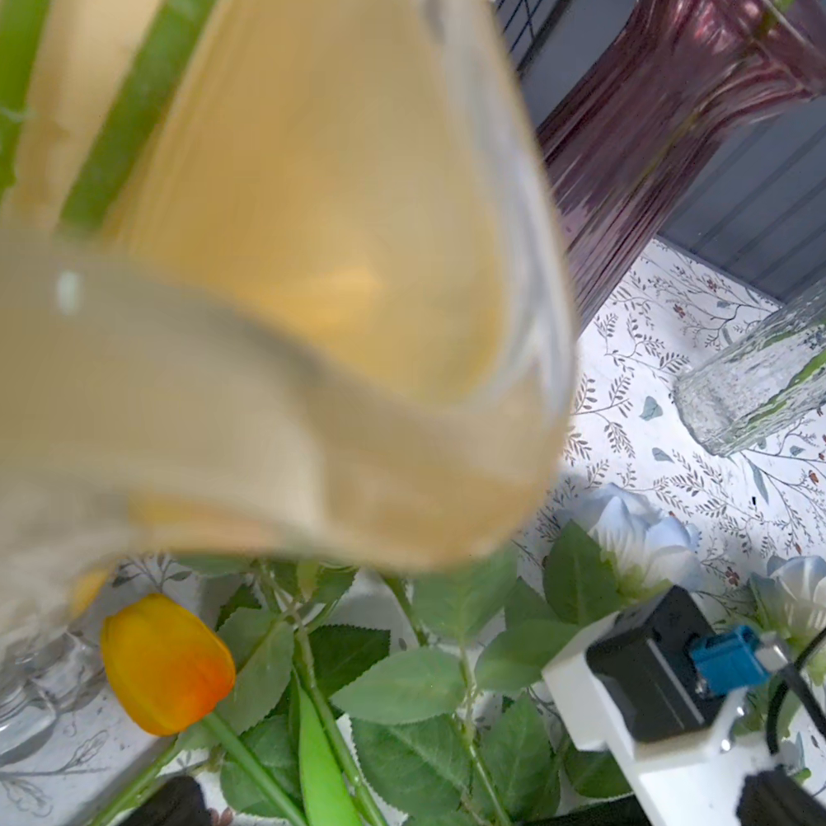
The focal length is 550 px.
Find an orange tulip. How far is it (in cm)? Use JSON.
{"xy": [171, 663], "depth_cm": 17.7}
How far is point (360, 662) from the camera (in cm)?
23.5
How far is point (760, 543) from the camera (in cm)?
44.9
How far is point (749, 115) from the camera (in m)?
0.216
